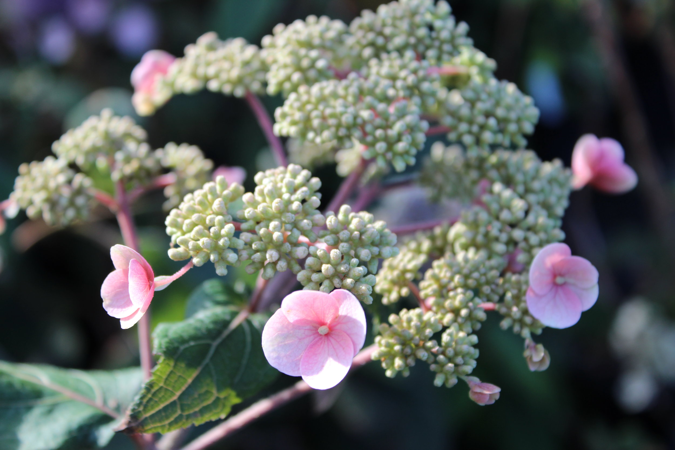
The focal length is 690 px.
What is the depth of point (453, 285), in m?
0.176
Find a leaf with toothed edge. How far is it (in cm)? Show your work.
Pixel: (200, 371)
Edges: (126, 432), (261, 321)
Apparent span = sqrt((261 - 126)^2 + (432 - 321)^2) = 175 px
Real span ≈ 4.5 cm
Distance from the camera = focal length * real span / apparent span = 690 * 4.5 / 175 = 17.7 cm
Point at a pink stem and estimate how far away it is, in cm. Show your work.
Pixel: (134, 244)
Edges: (120, 181), (150, 376)
Apparent span = sqrt((150 - 120)^2 + (376 - 181)^2) = 197 px
Real span ≈ 6.1 cm
Distance from the camera = focal length * real span / apparent span = 690 * 6.1 / 197 = 21.4 cm
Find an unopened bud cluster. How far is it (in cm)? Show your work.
Pixel: (479, 249)
Edges: (436, 383), (520, 150)
Apparent span = sqrt((520 - 436)^2 + (383 - 150)^2) = 248 px
Real span ≈ 6.9 cm
Distance from the camera = focal length * real span / apparent span = 690 * 6.9 / 248 = 19.2 cm
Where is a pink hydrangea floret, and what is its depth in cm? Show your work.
Pixel: (315, 336)
Edges: (269, 363), (362, 309)
Apparent span = sqrt((362 - 269)^2 + (363 - 309)^2) = 108 px
Real span ≈ 2.5 cm
Distance from the camera = focal length * real span / apparent span = 690 * 2.5 / 108 = 16.0 cm
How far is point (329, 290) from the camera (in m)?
0.159
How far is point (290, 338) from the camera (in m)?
0.159
